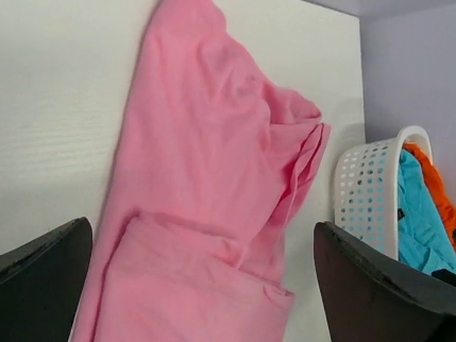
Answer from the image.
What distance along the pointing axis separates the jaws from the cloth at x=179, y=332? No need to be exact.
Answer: 3 cm.
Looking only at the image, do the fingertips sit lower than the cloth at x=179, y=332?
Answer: No.
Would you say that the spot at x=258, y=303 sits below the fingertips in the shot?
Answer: Yes.
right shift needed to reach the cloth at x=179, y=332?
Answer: No.
